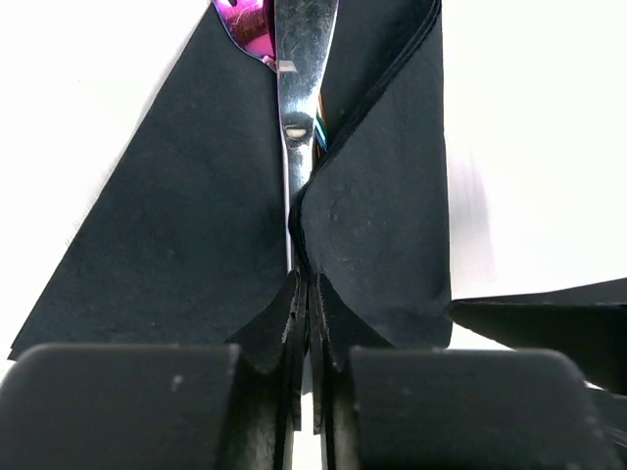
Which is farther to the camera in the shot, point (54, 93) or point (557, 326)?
point (557, 326)

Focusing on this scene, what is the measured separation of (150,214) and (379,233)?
0.091 meters

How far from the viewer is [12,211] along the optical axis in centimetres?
12.4

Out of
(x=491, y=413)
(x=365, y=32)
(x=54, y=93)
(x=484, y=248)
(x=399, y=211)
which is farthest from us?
(x=484, y=248)

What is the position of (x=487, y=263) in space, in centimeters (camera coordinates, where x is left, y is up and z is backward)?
(-9.1, -1.4, -20.2)

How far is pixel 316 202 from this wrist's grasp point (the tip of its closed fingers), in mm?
32

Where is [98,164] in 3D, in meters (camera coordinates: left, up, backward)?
(0.073, 0.024, -0.129)

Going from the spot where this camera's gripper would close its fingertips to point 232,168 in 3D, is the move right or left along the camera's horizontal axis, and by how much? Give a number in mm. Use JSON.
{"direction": "left", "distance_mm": 27}

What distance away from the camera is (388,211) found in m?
0.163

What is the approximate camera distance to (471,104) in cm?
17.2

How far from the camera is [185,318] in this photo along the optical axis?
0.494 feet

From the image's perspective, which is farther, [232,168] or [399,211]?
[399,211]

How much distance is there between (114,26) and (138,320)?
0.330ft

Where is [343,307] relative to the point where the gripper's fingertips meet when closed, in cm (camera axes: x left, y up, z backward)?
(-1.2, -0.2, 4.1)

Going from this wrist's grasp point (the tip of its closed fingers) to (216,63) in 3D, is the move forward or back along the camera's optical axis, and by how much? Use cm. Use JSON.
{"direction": "back", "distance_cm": 2.0}

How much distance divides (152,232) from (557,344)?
16.0cm

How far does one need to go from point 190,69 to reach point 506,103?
0.459ft

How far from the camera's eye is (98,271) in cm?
13.7

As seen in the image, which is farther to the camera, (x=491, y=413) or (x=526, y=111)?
(x=526, y=111)

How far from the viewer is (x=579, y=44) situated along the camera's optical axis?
18.3cm

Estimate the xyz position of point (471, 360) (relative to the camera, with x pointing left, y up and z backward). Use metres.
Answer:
(-0.014, -0.011, -0.034)

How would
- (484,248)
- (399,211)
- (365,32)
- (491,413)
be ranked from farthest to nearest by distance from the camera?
(484,248) → (399,211) → (365,32) → (491,413)

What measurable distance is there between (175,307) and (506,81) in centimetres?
17.5

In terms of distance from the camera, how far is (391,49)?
148 mm

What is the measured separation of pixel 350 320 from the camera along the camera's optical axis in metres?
0.099

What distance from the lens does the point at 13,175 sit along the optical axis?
122 mm

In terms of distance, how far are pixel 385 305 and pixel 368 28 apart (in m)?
0.115
